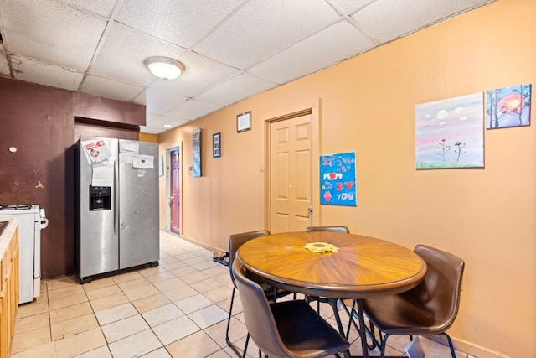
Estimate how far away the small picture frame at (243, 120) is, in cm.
393.4
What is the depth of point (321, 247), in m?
1.714
